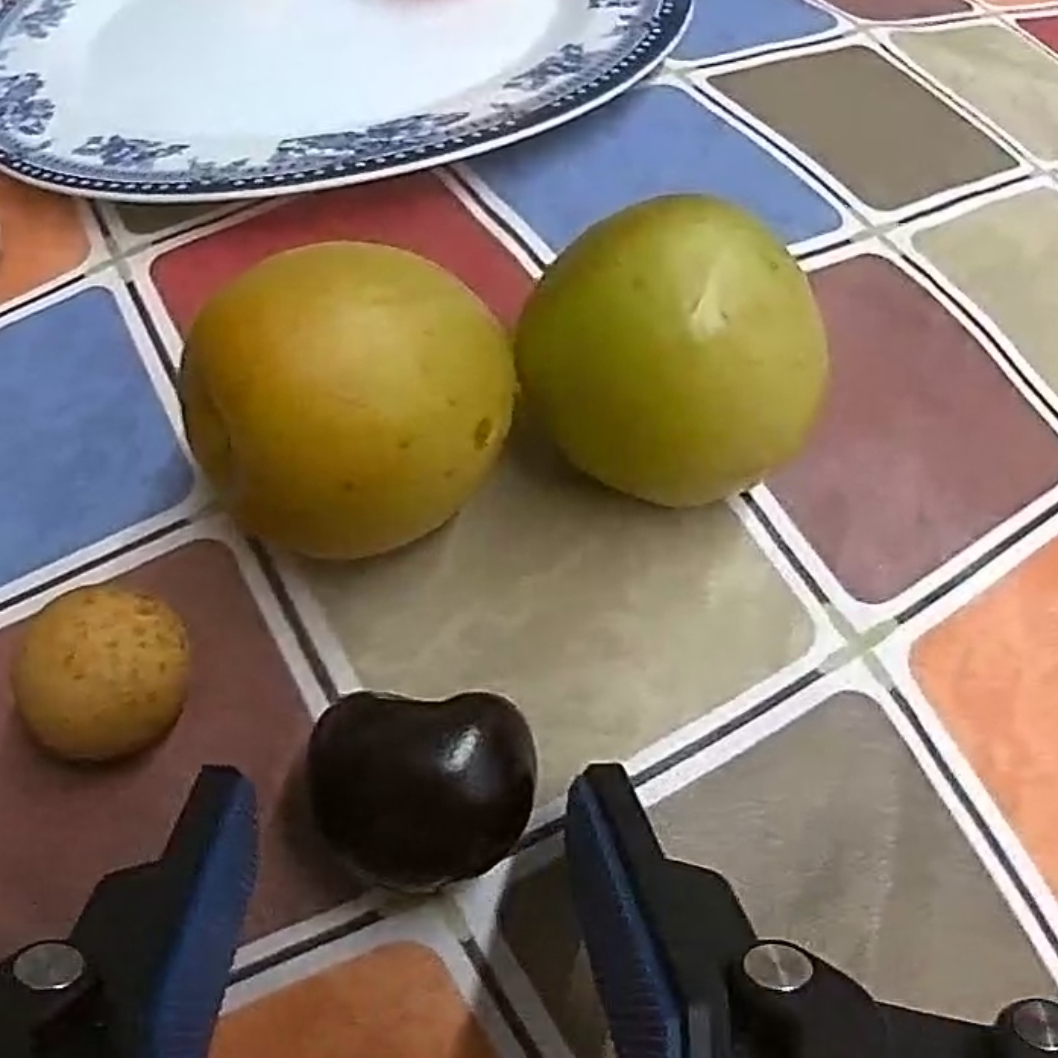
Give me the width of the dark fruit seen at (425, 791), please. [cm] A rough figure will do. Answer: 3 cm.
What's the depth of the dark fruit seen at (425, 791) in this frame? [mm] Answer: 111 mm.
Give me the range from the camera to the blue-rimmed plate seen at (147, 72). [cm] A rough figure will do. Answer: 24 cm.
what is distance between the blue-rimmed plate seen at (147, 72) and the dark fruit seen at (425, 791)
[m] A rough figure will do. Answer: 0.22 m.
